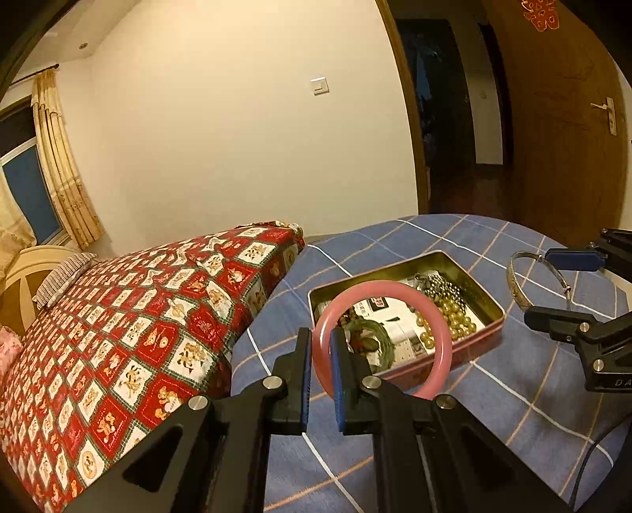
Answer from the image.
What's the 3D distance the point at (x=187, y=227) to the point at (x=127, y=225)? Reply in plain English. Estimated: 0.75 m.
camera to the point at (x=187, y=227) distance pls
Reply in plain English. Depth: 1.83 m.
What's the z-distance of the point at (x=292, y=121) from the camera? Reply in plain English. It's about 1.21 m away.
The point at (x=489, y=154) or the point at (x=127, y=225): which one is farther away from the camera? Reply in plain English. The farther one is the point at (x=489, y=154).
